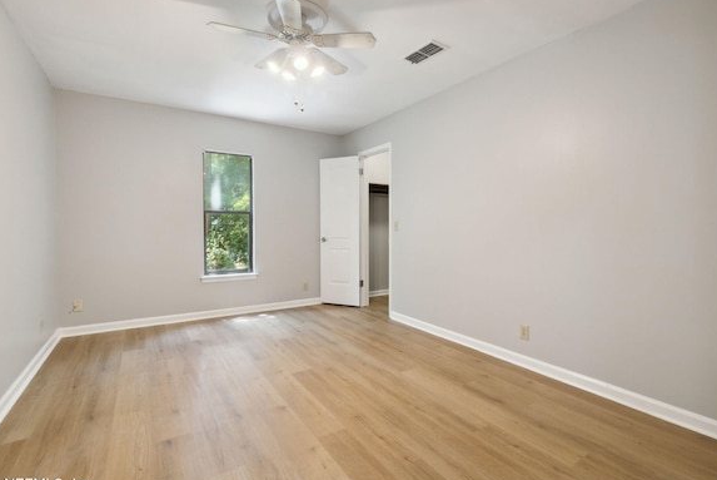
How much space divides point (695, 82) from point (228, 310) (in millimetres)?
4893

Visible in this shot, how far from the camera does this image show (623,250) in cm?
225

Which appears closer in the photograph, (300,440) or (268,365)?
(300,440)

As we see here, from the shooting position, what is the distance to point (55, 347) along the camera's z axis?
10.6ft

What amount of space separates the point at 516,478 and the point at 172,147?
4.60 metres

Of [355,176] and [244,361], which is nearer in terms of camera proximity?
[244,361]

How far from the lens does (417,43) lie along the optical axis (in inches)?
105

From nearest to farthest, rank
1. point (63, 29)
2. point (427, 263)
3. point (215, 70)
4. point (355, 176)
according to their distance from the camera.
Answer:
point (63, 29)
point (215, 70)
point (427, 263)
point (355, 176)

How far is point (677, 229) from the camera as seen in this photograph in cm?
203

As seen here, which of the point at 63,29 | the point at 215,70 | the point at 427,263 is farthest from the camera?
the point at 427,263

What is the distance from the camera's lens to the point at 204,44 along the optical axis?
8.68 feet

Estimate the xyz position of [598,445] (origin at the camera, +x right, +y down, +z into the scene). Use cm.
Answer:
(132, 113, 182)

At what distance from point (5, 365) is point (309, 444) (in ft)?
6.92

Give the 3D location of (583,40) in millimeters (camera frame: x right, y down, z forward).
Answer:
(1664, -1472, 2458)

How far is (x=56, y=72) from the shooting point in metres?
3.11

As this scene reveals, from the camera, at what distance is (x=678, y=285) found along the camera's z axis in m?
2.04

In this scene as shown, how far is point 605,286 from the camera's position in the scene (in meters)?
2.35

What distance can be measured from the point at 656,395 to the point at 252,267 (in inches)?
172

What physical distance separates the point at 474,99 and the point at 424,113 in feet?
2.23

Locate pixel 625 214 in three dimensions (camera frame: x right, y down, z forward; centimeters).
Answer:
(180, -17, 225)

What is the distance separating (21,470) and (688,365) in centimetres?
367

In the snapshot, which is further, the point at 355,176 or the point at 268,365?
the point at 355,176

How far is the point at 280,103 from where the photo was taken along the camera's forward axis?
3950mm
